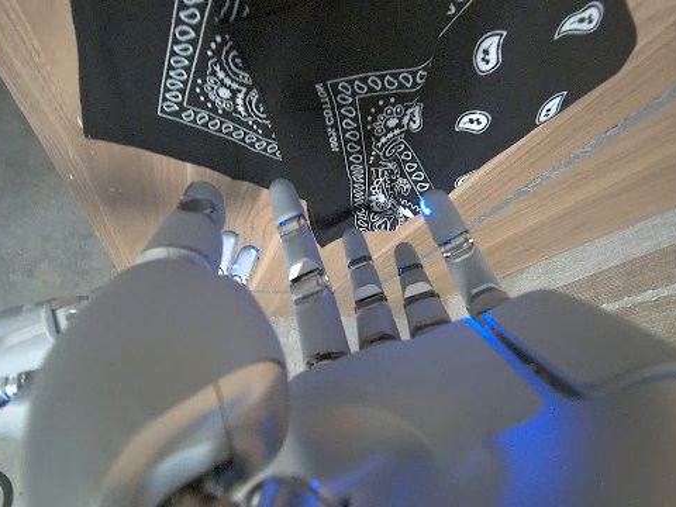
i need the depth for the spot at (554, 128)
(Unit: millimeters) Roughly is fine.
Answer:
293
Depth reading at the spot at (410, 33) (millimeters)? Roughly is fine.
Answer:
181
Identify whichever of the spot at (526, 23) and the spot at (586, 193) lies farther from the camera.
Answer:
spot at (586, 193)
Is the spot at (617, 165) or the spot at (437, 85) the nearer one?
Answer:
spot at (437, 85)
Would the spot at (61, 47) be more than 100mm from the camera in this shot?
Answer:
yep
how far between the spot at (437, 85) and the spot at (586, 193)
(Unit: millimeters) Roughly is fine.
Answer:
306
